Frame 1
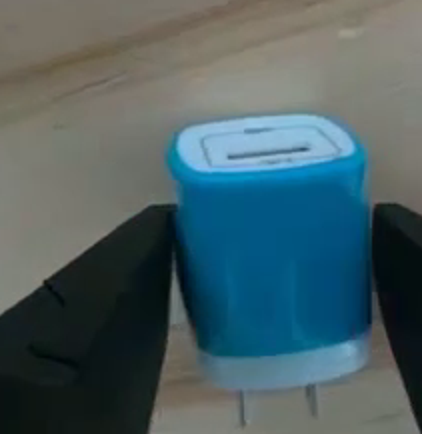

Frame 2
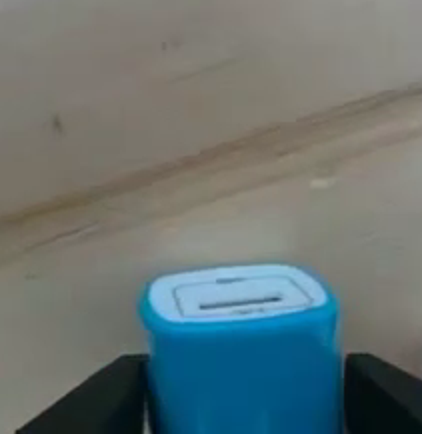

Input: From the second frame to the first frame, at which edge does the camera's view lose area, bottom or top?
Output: Top.
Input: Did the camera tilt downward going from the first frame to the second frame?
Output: No.
